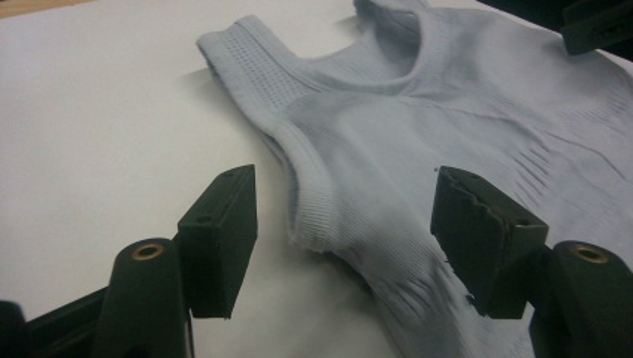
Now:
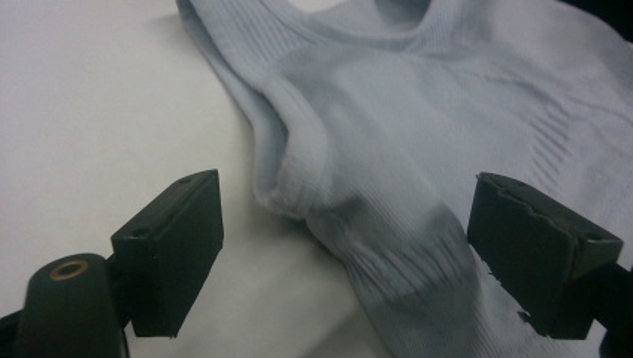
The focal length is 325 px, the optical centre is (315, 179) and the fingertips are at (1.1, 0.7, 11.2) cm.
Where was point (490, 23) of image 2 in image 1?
[476, 63]
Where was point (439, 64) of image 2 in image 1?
[432, 104]
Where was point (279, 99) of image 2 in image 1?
[288, 143]
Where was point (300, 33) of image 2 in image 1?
[306, 84]
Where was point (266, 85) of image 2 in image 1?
[276, 130]
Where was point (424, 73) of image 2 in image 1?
[418, 113]
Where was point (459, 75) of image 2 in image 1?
[449, 113]
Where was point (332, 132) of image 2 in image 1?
[335, 174]
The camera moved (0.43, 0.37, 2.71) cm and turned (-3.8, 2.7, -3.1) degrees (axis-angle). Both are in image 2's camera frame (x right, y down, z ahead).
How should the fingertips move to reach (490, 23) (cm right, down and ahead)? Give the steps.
Same point in image 1: (476, 63)
Lens distortion: too large to triangulate
Depth ~ 23.4 cm
Right of the camera ~ 12.8 cm
Down from the camera ~ -11.4 cm
Offset = (right, down, depth) - fingertips = (12.8, -11.4, 23.4) - (1.1, 0.7, 11.2) = (11.7, -12.1, 12.2) cm
Between the fingers? no
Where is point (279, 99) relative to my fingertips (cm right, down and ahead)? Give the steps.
Same point in image 1: (288, 143)
Lens distortion: small
Without the rotation = (288, 143) rotated by (3.8, -2.7, 3.1) degrees = (275, 119)
Disparity in y = 119 - 99 = 20 px
Pixels from centre = 119 - 179 = -60 px
Depth = (focal length * move down - pixels from centre * move ahead) / disparity = (325 * 0.37 - (-60) * 2.71) / 20 = (120.25 - (-162.6)) / 20 = 282.85 / 20 = 14.1 cm
Right of the camera = (x - centre x) * depth / focal length = (279 - 315) * 14.1 / 325 = -1.6 cm
Down from the camera = (y - centre y) * depth / focal length = (99 - 179) * 14.1 / 325 = -3.5 cm
Offset = (right, down, depth) - fingertips = (-1.6, -3.5, 14.1) - (1.1, 0.7, 11.2) = (-2.7, -4.2, 2.9) cm
Between the fingers? no
